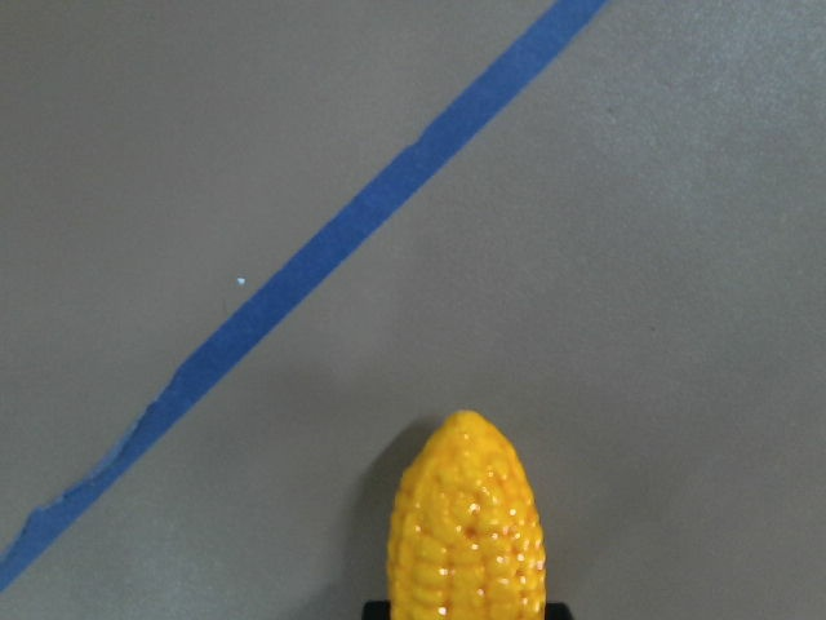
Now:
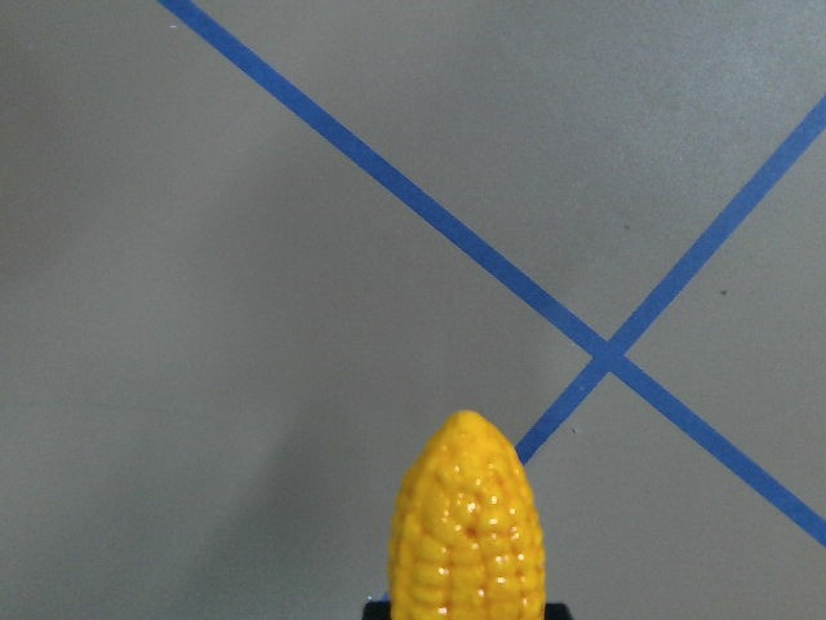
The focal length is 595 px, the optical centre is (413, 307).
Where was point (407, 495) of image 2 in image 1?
moved
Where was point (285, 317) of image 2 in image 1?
out of view
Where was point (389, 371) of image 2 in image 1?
out of view
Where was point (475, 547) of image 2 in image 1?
moved
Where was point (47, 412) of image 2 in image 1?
out of view
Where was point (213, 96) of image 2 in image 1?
out of view
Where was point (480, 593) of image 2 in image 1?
moved
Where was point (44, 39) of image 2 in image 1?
out of view
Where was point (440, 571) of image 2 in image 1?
moved
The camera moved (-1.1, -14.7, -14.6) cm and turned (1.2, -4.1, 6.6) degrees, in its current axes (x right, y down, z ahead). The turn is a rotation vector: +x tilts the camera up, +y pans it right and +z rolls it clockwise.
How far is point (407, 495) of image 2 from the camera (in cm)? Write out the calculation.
Match in image 1: it moved, so can't triangulate
Estimated depth ≈ 15.9 cm
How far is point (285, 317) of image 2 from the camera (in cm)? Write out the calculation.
Match in image 1: out of view, so can't triangulate
Estimated depth ≈ 29.5 cm
